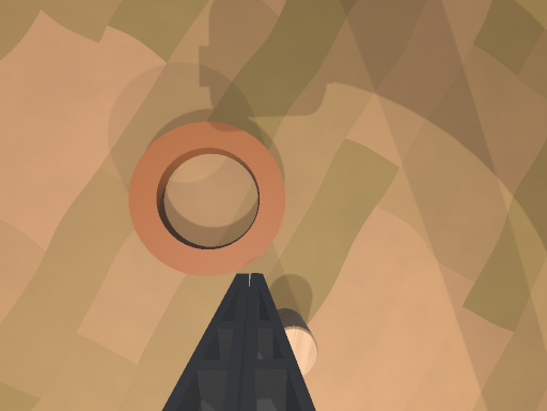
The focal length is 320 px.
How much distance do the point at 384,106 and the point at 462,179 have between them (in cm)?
9.5

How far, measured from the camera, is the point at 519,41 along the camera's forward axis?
296 mm

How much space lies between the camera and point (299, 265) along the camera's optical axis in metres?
0.269

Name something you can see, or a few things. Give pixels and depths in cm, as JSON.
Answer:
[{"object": "cylinder", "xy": [299, 339], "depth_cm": 22.1}]

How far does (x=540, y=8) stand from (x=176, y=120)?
34.8cm

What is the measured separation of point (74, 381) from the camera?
24.8 cm

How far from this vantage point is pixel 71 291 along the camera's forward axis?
0.250m

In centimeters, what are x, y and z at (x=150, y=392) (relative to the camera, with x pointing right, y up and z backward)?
(-9.7, -14.7, -25.3)

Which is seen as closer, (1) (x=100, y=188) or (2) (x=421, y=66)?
(1) (x=100, y=188)

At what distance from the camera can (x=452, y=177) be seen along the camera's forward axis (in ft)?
0.935

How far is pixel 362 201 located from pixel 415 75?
0.122m

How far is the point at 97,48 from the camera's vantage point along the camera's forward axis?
0.848 feet

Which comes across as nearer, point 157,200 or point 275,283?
point 157,200

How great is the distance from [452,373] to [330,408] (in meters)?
0.111

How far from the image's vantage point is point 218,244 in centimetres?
26.3

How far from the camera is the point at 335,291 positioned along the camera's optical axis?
0.889 ft

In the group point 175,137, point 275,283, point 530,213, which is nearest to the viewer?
point 175,137

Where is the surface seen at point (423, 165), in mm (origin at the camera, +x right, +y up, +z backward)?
(132, 35, -283)
